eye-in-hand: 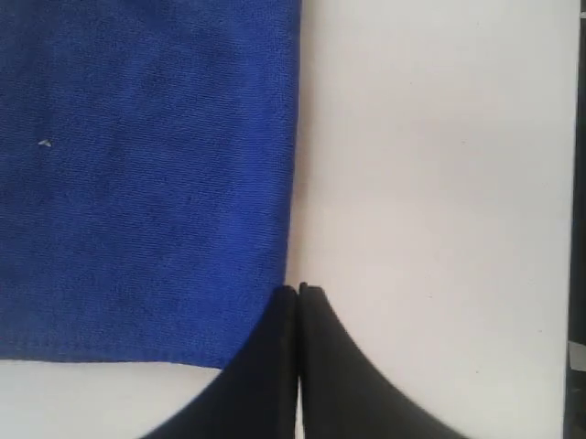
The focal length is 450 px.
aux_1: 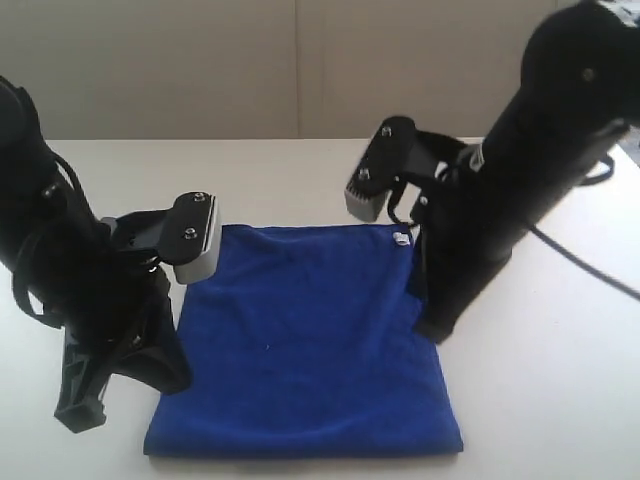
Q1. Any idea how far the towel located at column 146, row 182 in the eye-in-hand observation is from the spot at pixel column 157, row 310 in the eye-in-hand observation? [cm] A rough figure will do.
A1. Roughly 6 cm

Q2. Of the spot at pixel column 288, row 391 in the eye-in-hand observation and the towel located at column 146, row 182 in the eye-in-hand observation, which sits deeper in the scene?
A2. The towel located at column 146, row 182 in the eye-in-hand observation

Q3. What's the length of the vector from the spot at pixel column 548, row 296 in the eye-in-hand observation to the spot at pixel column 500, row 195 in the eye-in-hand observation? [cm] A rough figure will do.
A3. Roughly 6 cm

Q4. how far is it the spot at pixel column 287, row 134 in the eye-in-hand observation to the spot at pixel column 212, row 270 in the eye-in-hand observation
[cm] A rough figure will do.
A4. Roughly 8 cm

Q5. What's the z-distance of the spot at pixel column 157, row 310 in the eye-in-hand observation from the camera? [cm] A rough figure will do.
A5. Roughly 22 cm

